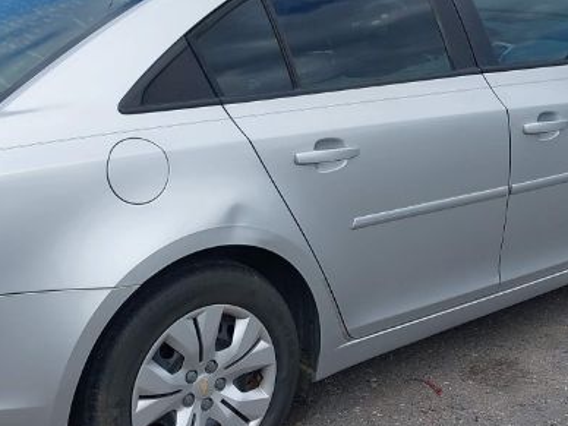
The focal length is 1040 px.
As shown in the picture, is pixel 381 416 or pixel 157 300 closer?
pixel 157 300

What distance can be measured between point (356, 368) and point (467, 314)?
474 mm

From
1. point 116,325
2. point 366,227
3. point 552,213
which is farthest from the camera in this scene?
point 552,213

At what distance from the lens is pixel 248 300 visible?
291 centimetres

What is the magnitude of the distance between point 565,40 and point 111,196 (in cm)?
206

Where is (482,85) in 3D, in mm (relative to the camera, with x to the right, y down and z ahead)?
(672, -433, 3524)

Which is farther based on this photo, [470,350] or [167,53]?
[470,350]

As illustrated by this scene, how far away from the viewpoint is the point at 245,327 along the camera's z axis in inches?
115

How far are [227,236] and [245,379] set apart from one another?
471 mm

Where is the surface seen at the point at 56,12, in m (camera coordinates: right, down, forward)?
(-0.70, -0.62, 3.13)

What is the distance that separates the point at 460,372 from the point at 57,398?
5.48 feet

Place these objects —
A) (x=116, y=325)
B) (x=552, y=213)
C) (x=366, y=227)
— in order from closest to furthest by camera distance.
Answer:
(x=116, y=325)
(x=366, y=227)
(x=552, y=213)

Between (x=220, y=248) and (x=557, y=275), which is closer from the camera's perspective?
(x=220, y=248)

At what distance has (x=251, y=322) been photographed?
294 centimetres

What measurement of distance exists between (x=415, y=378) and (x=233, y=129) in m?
1.33

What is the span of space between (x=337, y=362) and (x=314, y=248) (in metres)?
0.45

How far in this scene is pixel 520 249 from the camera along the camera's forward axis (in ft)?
12.1

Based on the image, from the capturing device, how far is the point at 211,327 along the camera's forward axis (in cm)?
286

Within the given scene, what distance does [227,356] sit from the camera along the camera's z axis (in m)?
2.92

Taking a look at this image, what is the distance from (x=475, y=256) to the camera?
355 centimetres

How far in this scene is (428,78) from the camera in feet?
11.2

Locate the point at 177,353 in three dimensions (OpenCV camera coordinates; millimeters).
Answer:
(-289, 381, 2826)

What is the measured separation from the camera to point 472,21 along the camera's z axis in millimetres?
3601
